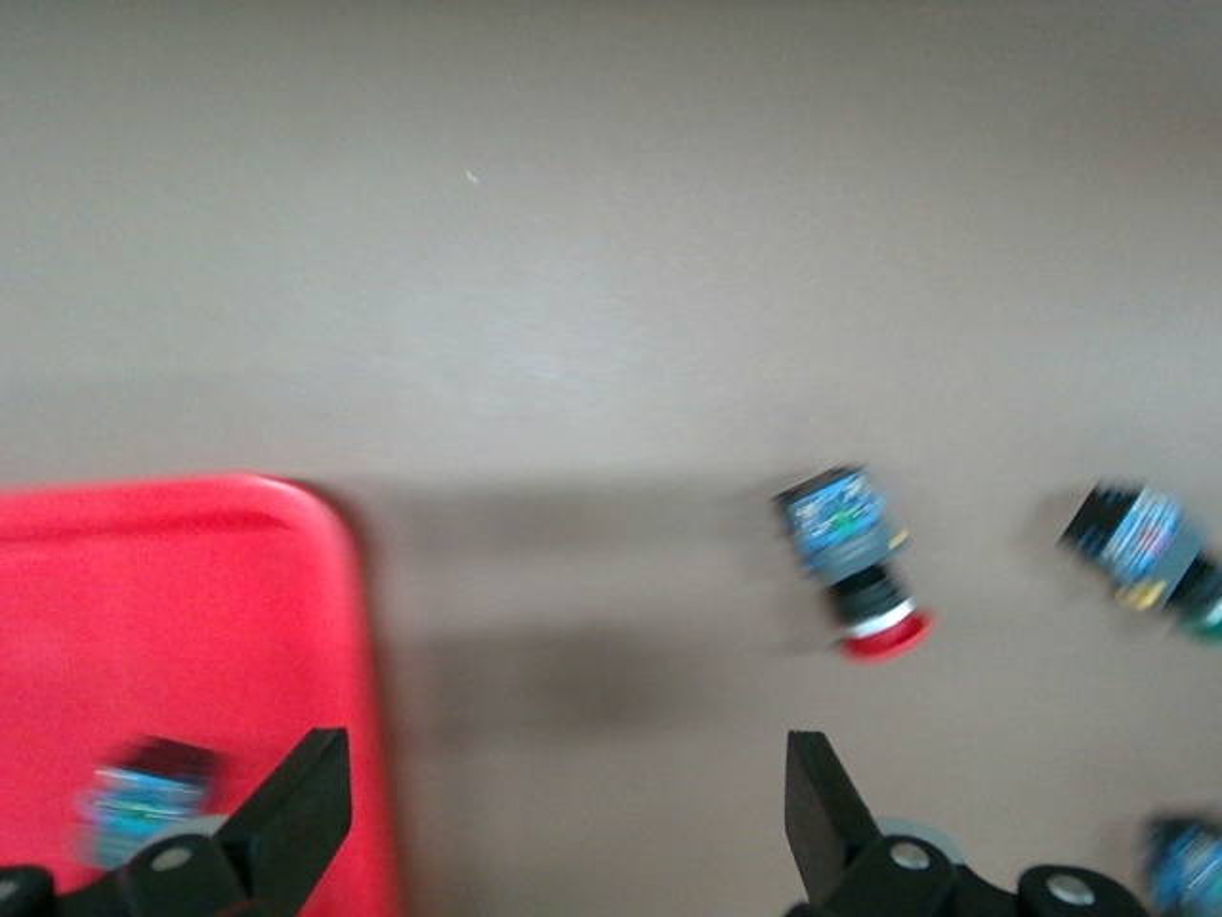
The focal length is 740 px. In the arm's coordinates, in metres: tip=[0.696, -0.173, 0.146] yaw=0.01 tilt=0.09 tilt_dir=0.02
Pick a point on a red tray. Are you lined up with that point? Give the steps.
Red tray: pixel (176, 610)
Where the gripper would land: (559, 576)
Gap right in the picture ≈ -0.161 m
Gap up in the picture ≈ -0.008 m
Picture right, in the arm's axes = (cos(yaw), sin(yaw)) = (cos(0.01), sin(0.01)) = (1.000, 0.010)
Picture up, in the arm's axes = (-sin(yaw), cos(yaw)) = (-0.010, 1.000)
Move = gap right × picture right + gap up × picture up = -0.161 × (1.000, 0.010) + (-0.008) × (-0.010, 1.000) = (-0.161, -0.010) m
Target = tip + move = (0.696, -0.173) + (-0.161, -0.010) = (0.535, -0.183) m
Distance to move = √((-0.161)² + (-0.010)²) = 0.161 m
Lined up (within 0.02 m)? 0.161 ≥ 0.02, so no
